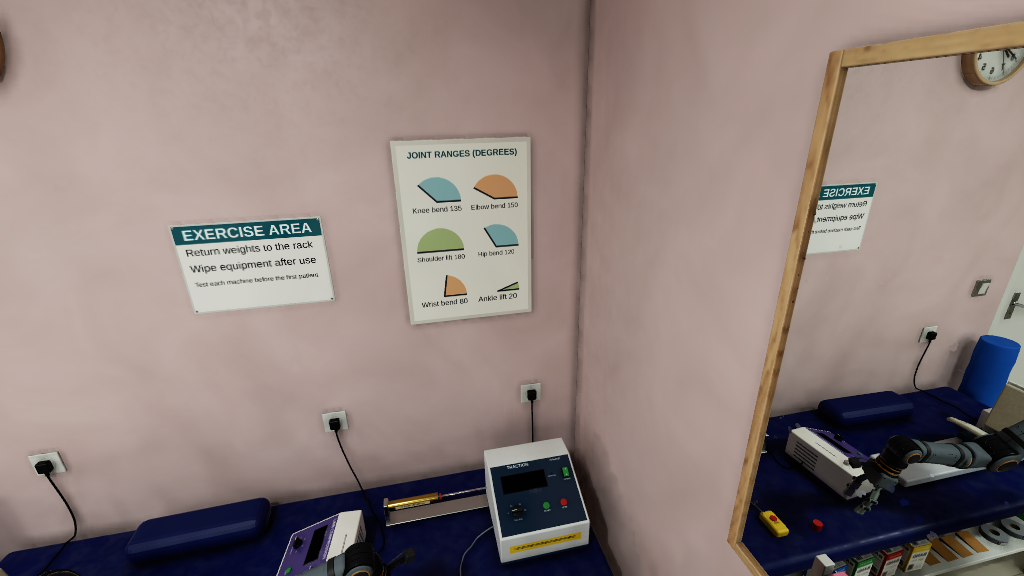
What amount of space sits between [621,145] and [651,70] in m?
0.226

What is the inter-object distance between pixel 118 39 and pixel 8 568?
1727 mm

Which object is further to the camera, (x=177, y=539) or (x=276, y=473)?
(x=276, y=473)

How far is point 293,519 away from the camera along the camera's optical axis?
1.625 metres

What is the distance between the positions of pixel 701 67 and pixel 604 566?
144.6 centimetres

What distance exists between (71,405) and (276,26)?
4.520 feet

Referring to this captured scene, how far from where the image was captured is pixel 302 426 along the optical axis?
1.658 metres

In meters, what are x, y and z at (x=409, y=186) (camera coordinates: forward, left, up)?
(1.429, 0.330, 0.326)

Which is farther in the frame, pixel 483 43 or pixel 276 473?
pixel 276 473

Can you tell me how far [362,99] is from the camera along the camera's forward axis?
4.349 ft

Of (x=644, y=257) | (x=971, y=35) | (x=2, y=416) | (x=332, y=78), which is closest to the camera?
(x=971, y=35)

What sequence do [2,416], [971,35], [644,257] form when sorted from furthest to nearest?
[2,416] → [644,257] → [971,35]

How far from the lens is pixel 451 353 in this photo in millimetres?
1686

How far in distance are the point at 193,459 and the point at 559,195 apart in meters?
1.626

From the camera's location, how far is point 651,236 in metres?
1.145

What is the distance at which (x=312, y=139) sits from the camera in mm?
1334

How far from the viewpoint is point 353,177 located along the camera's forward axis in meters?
1.395

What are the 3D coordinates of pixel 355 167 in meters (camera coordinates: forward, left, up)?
(1.387, 0.488, 0.376)

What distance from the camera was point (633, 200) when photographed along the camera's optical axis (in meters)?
1.221

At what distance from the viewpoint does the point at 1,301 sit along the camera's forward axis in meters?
1.307

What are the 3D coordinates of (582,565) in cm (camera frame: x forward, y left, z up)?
(143.5, -22.8, -89.6)

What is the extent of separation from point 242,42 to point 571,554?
72.11 inches

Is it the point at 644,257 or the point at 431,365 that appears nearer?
the point at 644,257
